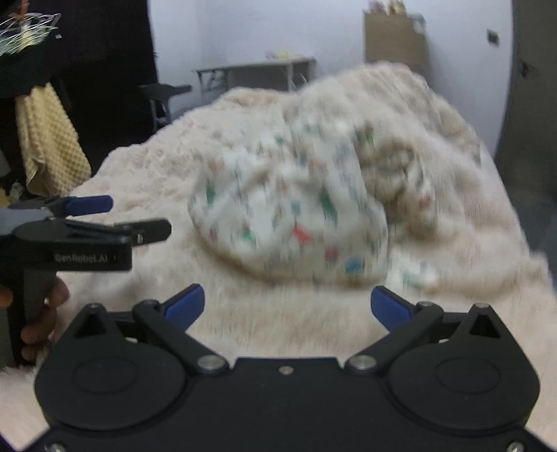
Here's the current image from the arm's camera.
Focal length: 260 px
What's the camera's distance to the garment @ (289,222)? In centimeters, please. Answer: 19.6 centimeters
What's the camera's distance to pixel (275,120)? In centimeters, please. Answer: 86.9 centimeters
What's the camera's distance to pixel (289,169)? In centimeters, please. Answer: 21.7 centimeters
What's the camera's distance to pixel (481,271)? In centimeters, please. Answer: 21.9 centimeters
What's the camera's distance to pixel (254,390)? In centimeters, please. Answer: 4.7 centimeters
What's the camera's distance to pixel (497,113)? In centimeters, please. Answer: 124.1 centimeters
